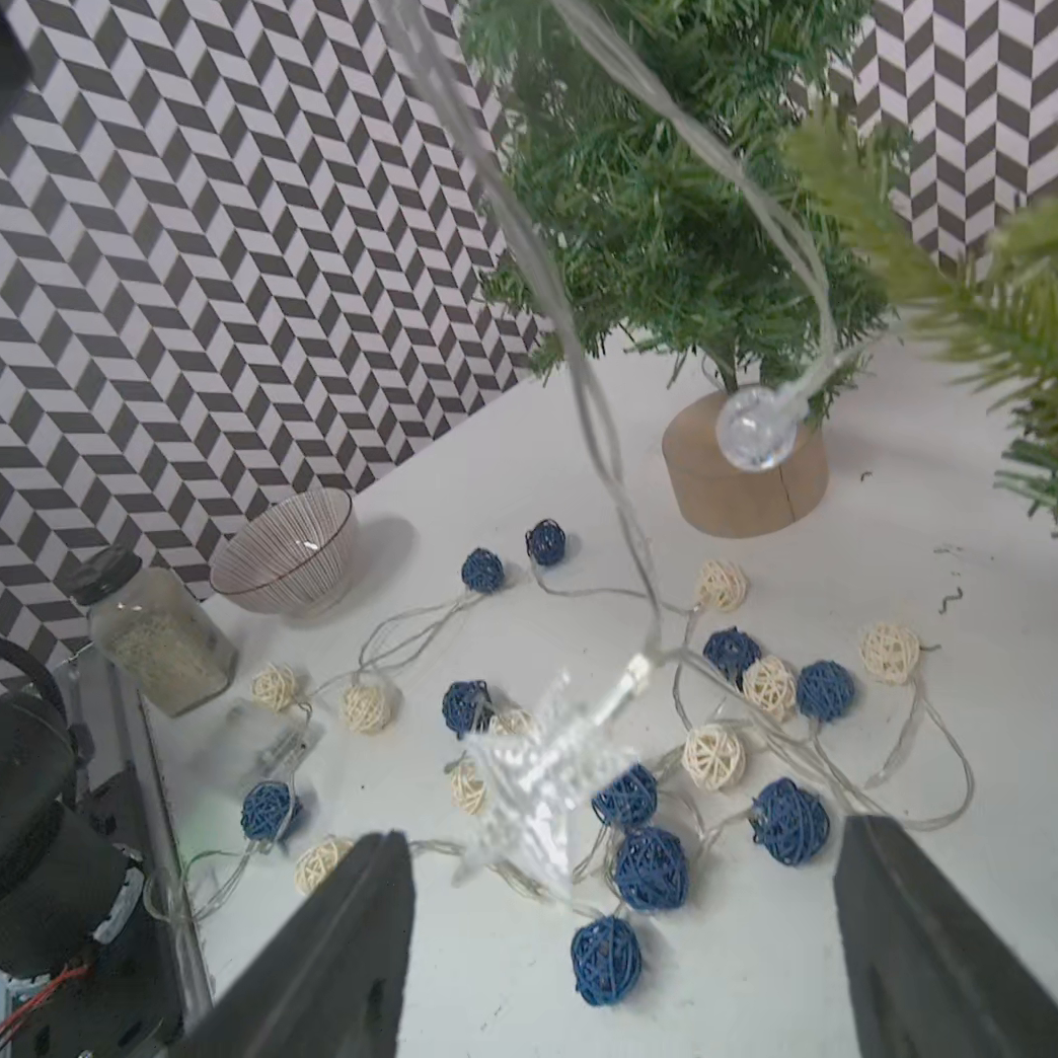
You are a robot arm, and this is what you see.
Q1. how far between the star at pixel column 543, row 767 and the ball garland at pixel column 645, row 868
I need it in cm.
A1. 7.9 cm

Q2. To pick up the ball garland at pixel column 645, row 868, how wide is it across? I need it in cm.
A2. 3.3 cm

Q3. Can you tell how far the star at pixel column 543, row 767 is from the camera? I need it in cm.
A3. 35.4 cm

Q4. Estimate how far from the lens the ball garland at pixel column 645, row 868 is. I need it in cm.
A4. 28.8 cm

